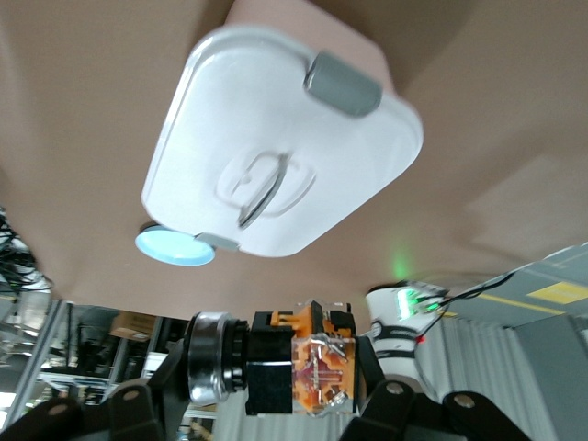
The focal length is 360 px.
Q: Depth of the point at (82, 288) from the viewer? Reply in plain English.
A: From the viewpoint of this photo, the point at (82, 288) is 118.0 centimetres away.
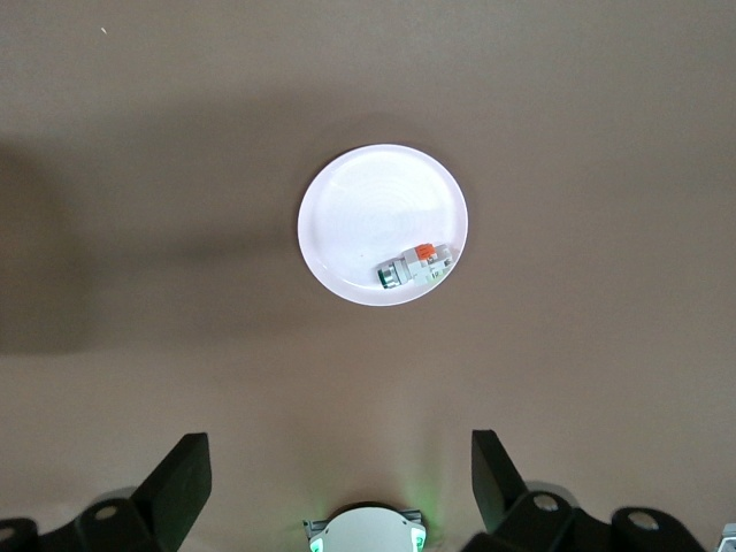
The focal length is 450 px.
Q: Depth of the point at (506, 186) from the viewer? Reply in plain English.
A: From the viewpoint of this photo, the point at (506, 186) is 48.6 centimetres away.
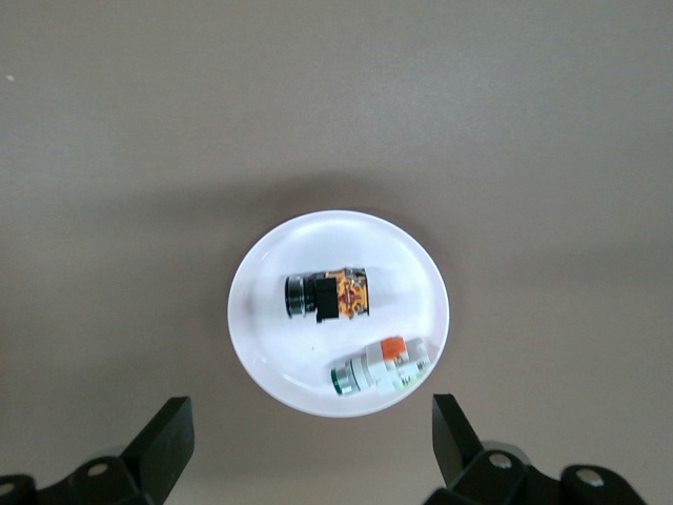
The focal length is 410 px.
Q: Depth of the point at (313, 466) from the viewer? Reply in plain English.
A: From the viewpoint of this photo, the point at (313, 466) is 39.6 centimetres away.
